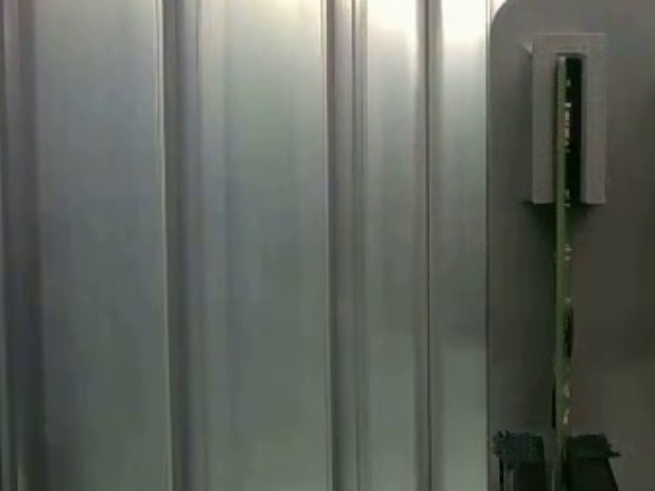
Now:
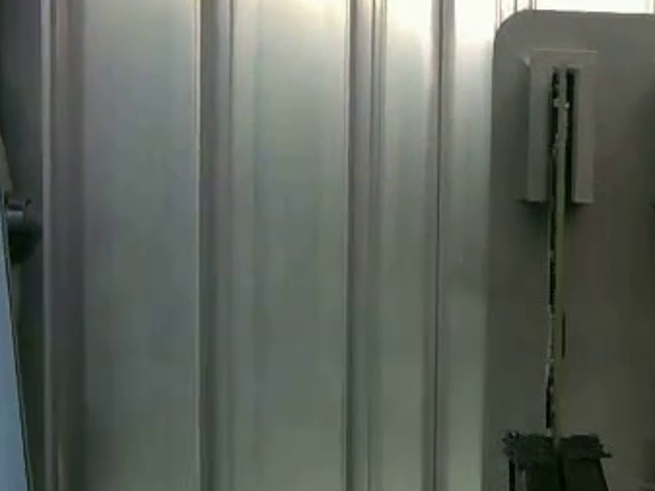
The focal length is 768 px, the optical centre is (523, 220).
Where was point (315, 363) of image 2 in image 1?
[298, 388]
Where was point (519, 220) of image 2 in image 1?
[523, 223]
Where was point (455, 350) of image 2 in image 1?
[453, 369]
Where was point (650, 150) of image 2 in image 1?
out of view
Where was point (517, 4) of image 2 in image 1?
out of view
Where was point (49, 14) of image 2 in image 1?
out of view
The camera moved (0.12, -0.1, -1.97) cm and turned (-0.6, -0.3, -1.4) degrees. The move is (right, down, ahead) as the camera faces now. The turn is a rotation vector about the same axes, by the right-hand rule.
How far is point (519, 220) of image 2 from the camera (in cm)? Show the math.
In image 1: (523, 223)
Lens distortion: small
Corrected for the turn = (523, 223) rotated by (0.6, 0.3, 1.4) degrees = (527, 215)
Parallax in x = 527 - 519 = 8 px, too small to triangulate
Depth: about 20.2 cm
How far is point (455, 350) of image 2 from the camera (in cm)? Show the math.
In image 1: (453, 369)
Lens distortion: small
Corrected for the turn = (453, 369) rotated by (0.6, 0.3, 1.4) degrees = (454, 359)
Parallax in y = 359 - 350 = 9 px, too small to triangulate
Depth: about 20.7 cm
